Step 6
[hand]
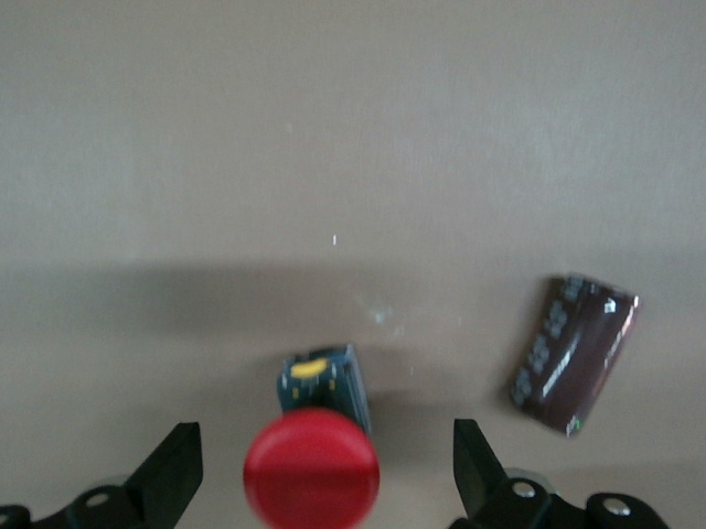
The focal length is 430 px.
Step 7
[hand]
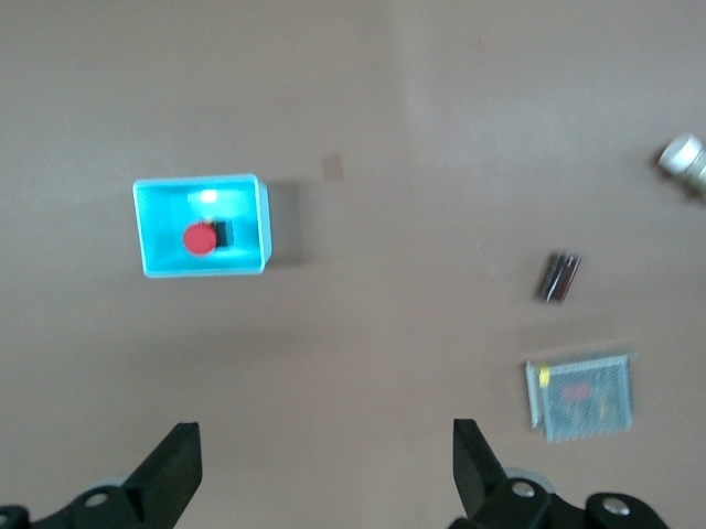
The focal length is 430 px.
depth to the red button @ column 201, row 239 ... 489 mm
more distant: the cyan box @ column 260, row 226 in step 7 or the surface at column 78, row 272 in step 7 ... The surface at column 78, row 272 in step 7
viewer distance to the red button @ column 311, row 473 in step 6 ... 123 mm
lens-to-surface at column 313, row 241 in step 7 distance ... 561 mm
